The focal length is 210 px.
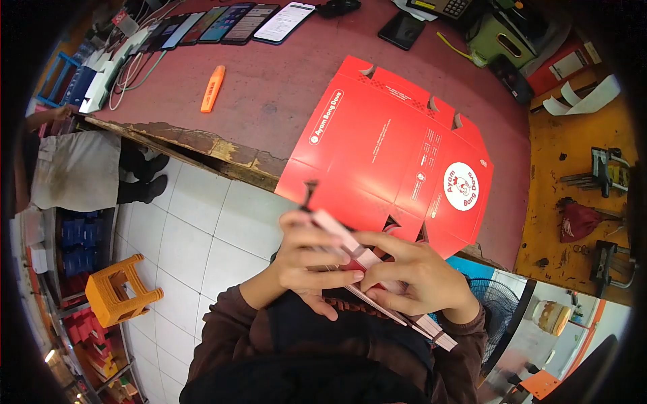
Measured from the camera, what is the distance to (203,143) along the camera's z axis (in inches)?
11.98

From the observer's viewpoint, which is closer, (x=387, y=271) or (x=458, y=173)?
(x=387, y=271)

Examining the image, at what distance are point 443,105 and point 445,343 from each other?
1.314ft

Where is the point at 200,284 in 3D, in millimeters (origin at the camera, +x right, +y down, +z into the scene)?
(-774, 436, 1036)

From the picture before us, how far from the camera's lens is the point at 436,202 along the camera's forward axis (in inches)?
11.85

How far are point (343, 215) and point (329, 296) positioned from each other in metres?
0.115

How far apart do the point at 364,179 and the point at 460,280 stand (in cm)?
19.1

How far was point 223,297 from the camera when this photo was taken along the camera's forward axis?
11.59 inches

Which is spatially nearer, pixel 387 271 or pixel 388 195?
pixel 387 271

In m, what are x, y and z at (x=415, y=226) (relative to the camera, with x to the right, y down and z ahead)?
(0.136, 0.022, 0.299)

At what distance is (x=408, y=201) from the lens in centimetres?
29.9

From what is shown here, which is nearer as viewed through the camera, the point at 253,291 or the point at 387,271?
the point at 387,271

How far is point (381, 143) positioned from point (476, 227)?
0.752ft

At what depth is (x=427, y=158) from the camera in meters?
0.301

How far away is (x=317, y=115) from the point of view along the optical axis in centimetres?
29.2

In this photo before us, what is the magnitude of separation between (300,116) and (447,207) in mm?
286

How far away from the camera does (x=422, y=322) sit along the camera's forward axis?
209 millimetres

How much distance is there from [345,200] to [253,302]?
206 mm

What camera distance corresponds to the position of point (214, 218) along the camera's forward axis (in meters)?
1.076

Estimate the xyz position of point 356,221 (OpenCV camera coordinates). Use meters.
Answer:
(0.041, 0.013, 0.295)

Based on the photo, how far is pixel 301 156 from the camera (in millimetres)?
290
